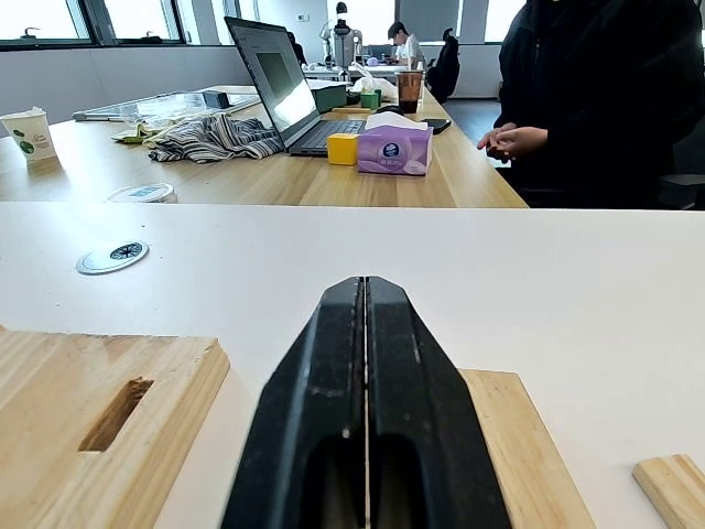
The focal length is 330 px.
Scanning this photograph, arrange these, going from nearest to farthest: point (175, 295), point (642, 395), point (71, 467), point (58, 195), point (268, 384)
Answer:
point (268, 384), point (71, 467), point (642, 395), point (175, 295), point (58, 195)

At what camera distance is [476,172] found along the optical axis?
0.61m

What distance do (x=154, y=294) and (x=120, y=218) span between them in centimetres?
19.3

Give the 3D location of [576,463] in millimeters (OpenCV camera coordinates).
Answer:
(105, 91, 162)

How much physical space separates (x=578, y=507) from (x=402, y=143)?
52.3cm

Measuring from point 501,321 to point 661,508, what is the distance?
0.13m

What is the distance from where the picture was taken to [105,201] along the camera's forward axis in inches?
18.74

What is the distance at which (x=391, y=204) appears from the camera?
47.4 cm

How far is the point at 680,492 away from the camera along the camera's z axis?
0.14 metres

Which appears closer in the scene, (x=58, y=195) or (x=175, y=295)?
(x=175, y=295)

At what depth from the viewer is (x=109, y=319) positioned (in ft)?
0.83

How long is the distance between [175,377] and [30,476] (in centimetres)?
6.3

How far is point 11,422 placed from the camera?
151 millimetres

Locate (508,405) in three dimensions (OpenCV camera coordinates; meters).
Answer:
(0.074, 0.064, 0.168)

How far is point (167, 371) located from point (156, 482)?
0.05 meters

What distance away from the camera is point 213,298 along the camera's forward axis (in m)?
0.27

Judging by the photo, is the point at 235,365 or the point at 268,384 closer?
the point at 268,384

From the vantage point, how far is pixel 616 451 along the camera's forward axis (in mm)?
166

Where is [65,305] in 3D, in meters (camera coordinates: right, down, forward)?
(-0.233, 0.023, 0.265)

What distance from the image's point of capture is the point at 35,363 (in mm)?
181

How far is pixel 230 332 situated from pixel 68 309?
13.9cm

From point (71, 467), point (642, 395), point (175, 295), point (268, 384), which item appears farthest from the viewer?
point (175, 295)

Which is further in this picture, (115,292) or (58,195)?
(58,195)
